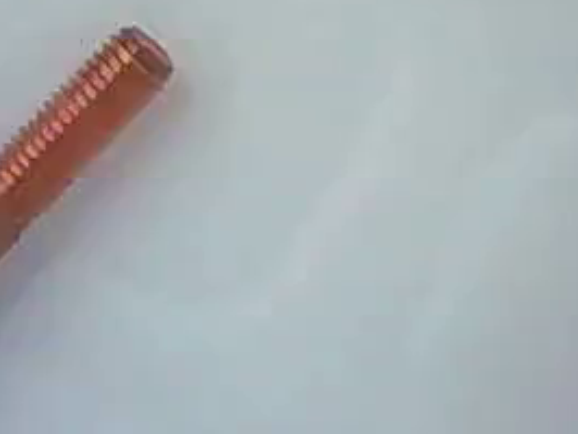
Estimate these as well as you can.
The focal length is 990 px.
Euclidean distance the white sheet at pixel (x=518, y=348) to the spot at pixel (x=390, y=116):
7.0cm
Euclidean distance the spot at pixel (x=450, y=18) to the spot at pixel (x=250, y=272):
8.7cm
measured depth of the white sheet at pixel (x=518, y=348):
27.5cm
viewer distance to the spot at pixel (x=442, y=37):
26.8cm
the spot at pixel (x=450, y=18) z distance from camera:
26.8cm
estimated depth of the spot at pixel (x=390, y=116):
26.7cm
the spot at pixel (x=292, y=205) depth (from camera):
26.4cm
